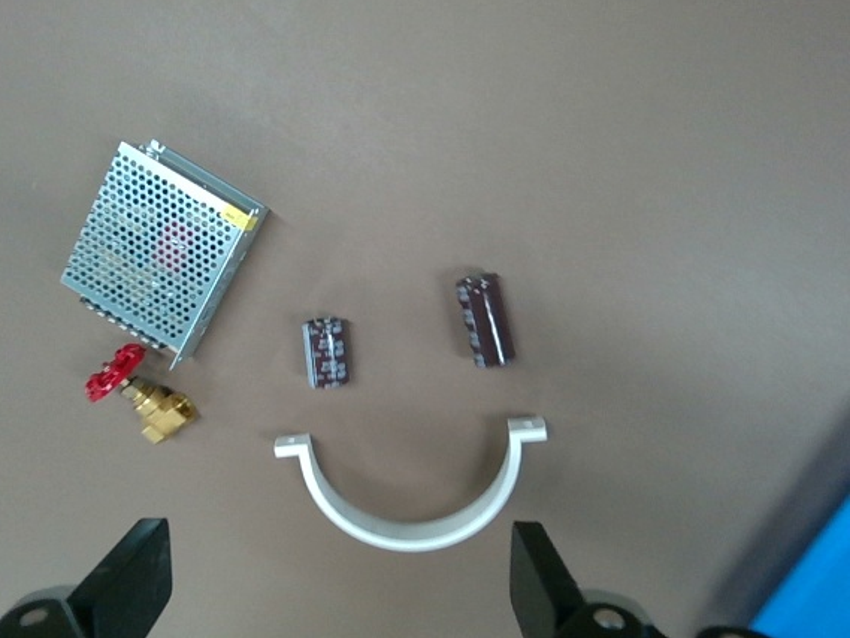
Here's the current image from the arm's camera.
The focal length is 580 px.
Relative to the gripper, how far over to the left or right is the red handle seen at (114, 374)? Measure in centimetres. A rough figure will do. Tell me briefly.
Answer: From here, 18 centimeters left.
What's the z-distance of the red handle seen at (114, 374) from the camera? Measure in centimetres. A rough figure will do. Tell me briefly.
Answer: The camera is 42 centimeters from the red handle seen at (114, 374).
